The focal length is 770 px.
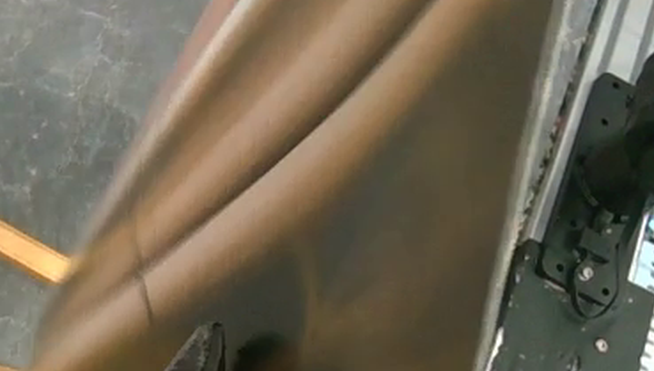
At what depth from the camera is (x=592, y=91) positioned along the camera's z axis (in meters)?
0.658

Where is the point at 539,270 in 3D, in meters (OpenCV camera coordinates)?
(0.159, 0.065, 0.588)

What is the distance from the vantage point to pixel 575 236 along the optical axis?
60.1 cm

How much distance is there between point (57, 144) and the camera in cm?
51.9

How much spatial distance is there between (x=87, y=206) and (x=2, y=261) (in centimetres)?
6.6

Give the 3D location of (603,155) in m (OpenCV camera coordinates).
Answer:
(0.204, -0.021, 0.592)

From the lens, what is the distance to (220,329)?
133 mm

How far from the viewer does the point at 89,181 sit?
516mm

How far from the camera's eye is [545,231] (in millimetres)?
604

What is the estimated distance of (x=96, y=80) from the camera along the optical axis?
545mm

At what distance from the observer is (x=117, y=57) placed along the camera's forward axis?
0.557m

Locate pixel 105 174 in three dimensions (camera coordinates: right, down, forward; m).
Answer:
(-0.153, -0.007, 0.521)

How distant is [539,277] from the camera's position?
58.7 cm
